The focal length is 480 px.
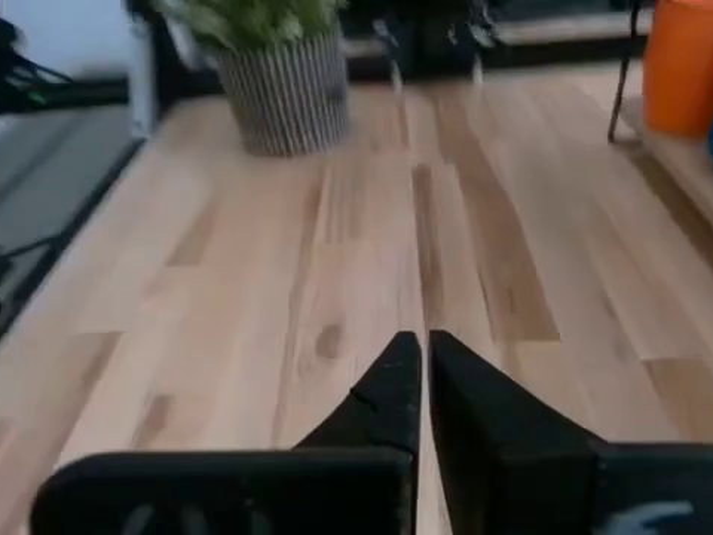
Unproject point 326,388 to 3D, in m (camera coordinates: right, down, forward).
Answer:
(-0.019, 0.076, 0.303)

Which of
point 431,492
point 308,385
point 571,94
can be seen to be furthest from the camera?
point 571,94

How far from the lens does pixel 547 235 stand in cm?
38.4

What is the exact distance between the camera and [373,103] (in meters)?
0.605

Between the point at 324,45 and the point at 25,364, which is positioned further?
the point at 324,45

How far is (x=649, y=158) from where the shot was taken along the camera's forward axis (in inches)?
17.64

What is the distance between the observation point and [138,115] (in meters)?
0.611

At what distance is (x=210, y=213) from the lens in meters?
0.463

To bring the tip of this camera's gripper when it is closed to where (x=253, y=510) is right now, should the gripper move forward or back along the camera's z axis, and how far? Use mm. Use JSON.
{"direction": "back", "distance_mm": 72}

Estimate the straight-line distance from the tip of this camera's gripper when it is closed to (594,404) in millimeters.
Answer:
212

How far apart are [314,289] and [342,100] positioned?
0.251 meters

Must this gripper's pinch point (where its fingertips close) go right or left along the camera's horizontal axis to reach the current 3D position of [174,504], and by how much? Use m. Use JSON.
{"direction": "left", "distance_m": 0.030}

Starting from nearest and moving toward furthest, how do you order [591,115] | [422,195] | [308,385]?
[308,385]
[422,195]
[591,115]

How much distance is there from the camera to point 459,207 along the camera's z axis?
42.6 cm

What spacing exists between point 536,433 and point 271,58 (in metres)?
0.450

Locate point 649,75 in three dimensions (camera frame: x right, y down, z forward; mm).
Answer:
(243, -159, 386)

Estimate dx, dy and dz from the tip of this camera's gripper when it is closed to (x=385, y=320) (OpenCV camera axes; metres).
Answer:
(0.005, 0.018, 0.230)

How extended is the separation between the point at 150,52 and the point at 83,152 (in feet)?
0.488

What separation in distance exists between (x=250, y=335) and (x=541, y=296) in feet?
0.682

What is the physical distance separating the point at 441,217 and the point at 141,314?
254 millimetres

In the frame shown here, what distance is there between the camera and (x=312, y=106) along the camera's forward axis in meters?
0.491

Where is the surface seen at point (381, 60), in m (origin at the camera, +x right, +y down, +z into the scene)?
(0.034, -0.284, 0.660)

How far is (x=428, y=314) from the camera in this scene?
1.110 ft

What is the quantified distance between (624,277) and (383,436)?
0.339 metres

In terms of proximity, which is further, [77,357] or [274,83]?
[274,83]

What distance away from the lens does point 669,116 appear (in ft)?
1.253

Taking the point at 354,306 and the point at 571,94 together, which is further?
the point at 571,94
